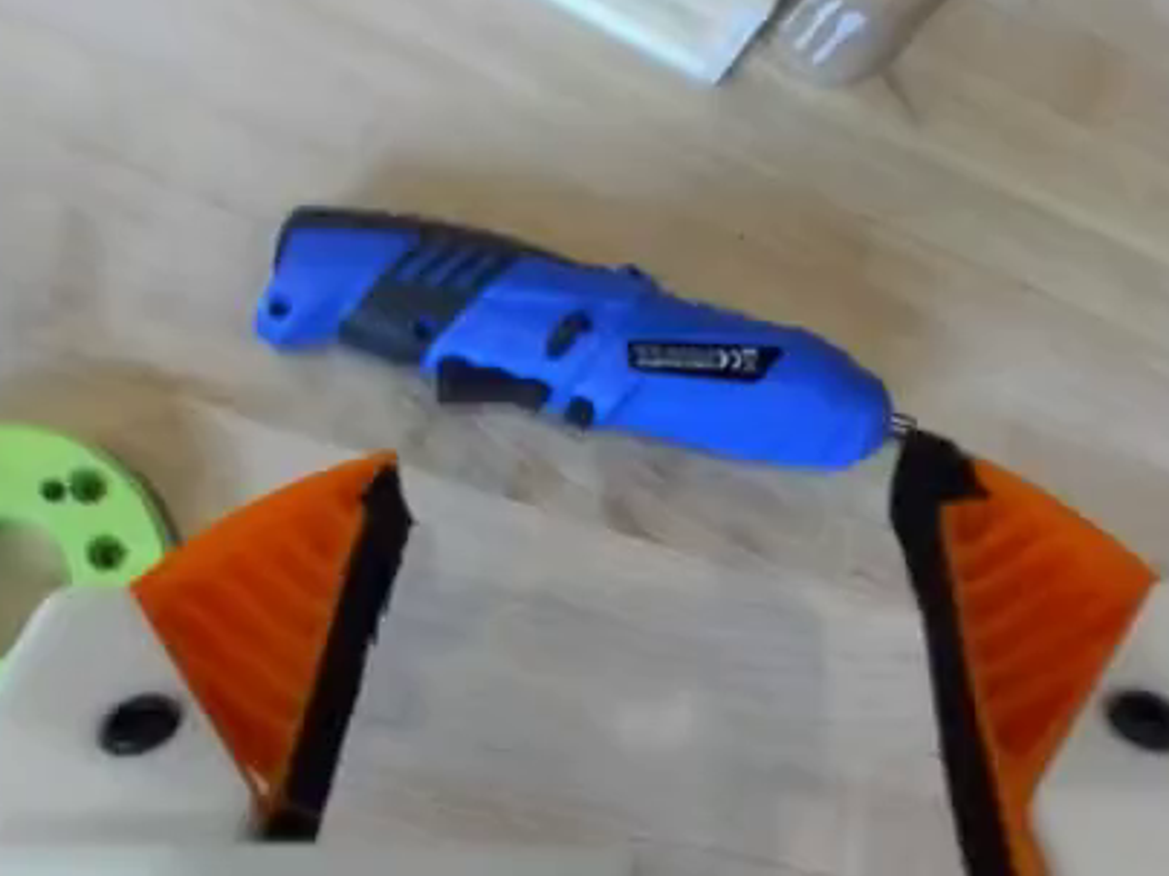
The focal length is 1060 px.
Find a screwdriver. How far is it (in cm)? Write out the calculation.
Pixel: (536, 331)
Endpoints: (570, 422), (608, 268)
Apparent span = √((608 − 570)² + (422 − 268)²) = 159 px
True span ≈ 4.9 cm
Distance = focal length × true span ÷ apparent span = 1060 × 4.9 ÷ 159 = 32.7 cm
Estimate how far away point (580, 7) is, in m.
0.379
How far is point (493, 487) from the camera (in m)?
0.344
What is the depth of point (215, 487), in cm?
31.9
